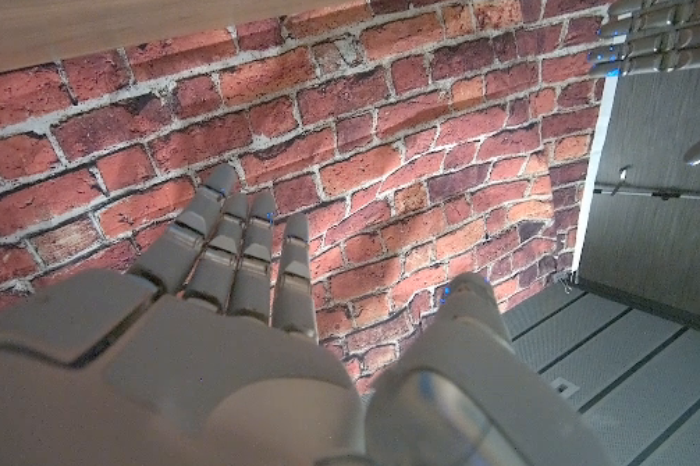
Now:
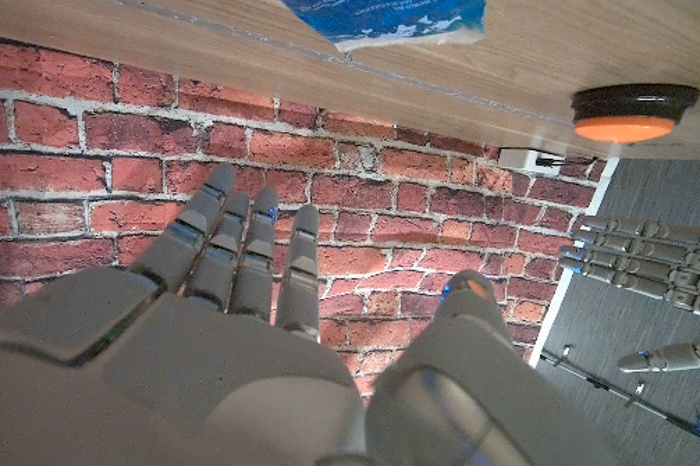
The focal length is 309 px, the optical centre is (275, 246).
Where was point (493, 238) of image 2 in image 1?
[512, 82]
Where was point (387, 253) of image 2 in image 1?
[399, 146]
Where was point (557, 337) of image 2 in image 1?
[610, 164]
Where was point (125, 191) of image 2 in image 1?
[122, 188]
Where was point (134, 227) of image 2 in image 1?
[144, 220]
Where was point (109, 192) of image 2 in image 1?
[107, 196]
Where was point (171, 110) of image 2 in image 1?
[131, 88]
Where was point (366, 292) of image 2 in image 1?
[389, 194]
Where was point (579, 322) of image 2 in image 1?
[633, 137]
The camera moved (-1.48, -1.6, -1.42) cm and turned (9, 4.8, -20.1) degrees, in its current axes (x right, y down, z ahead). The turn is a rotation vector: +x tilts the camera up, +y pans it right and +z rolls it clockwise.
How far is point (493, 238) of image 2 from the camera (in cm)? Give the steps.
Same point in image 1: (512, 82)
Lens distortion: small, but non-square pixels can throw off triangulation
Estimated depth ~ 83.0 cm
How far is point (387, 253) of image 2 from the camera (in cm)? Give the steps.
Same point in image 1: (399, 146)
Lens distortion: small, but non-square pixels can throw off triangulation
Estimated depth ~ 70.5 cm
